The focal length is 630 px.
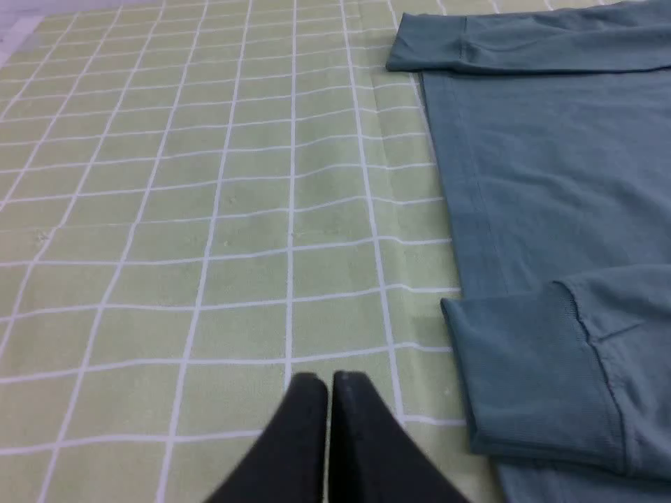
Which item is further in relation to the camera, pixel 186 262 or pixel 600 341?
pixel 186 262

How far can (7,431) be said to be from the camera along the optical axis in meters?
0.27

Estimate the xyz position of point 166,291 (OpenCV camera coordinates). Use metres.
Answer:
(-0.091, 0.021, 0.334)

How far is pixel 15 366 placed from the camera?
300mm

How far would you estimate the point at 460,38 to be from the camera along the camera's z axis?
1.817 feet

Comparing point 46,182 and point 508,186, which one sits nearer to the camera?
point 508,186

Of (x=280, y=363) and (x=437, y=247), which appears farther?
(x=437, y=247)

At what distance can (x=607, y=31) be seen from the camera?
530 millimetres

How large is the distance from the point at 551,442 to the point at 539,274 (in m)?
0.10

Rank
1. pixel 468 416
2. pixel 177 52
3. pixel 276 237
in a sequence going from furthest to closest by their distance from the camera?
pixel 177 52
pixel 276 237
pixel 468 416

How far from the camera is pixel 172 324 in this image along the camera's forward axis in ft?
1.03

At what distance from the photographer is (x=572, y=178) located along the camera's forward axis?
388mm

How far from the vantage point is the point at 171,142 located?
0.46m

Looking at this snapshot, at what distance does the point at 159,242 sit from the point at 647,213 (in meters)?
0.28

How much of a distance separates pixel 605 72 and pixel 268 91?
0.26 metres

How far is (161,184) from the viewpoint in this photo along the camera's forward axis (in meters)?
0.42

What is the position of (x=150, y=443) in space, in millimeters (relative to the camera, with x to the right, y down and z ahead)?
(-78, 81, 263)

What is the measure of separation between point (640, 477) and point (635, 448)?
0.01 m

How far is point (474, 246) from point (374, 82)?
8.52 inches

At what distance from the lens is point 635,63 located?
49.3 cm

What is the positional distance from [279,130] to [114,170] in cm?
12.0

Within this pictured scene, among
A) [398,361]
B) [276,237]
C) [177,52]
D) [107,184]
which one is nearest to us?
[398,361]

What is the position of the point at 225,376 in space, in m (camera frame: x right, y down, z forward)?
(-0.051, 0.058, 0.287)
